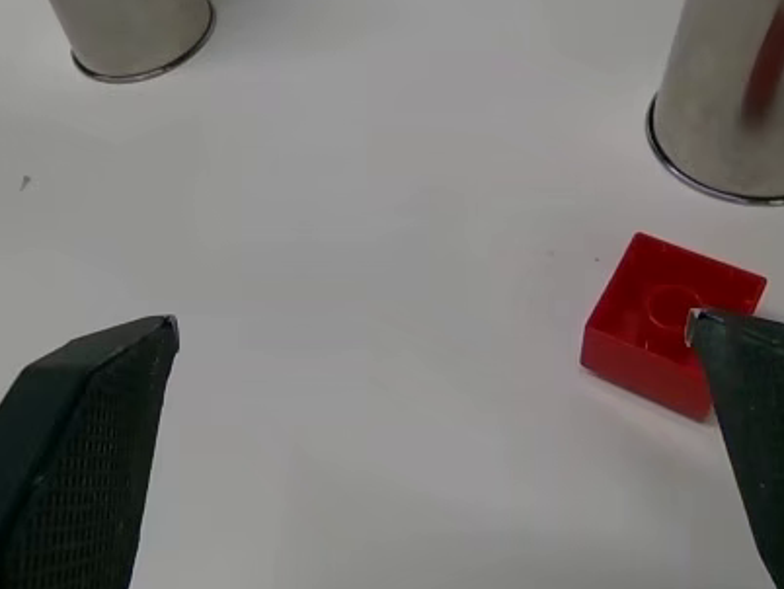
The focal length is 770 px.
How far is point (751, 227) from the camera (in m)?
0.21
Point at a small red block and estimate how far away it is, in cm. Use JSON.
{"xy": [636, 348], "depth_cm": 17.3}
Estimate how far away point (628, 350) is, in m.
0.17
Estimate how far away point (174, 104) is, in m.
0.28
